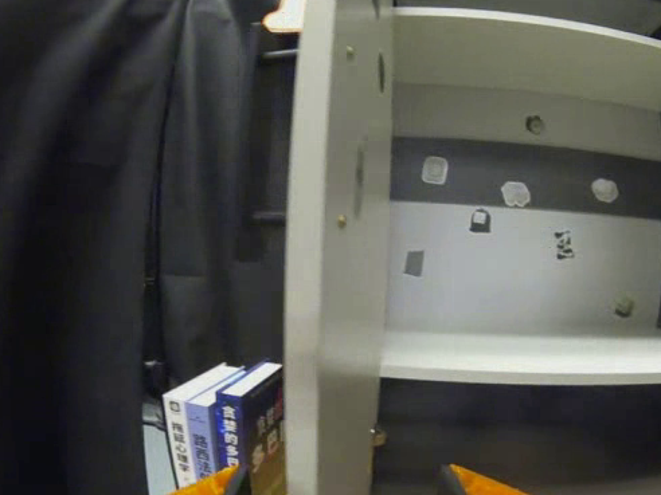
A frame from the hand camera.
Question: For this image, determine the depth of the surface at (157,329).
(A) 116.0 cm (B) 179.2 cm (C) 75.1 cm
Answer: C

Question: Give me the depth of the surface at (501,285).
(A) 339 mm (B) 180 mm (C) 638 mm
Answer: C

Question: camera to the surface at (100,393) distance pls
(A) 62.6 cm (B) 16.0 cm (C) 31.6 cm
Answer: A

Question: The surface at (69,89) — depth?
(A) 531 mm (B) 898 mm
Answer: A

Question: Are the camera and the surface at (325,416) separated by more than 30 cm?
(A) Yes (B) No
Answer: B

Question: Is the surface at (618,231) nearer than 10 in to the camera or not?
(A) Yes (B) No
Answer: B

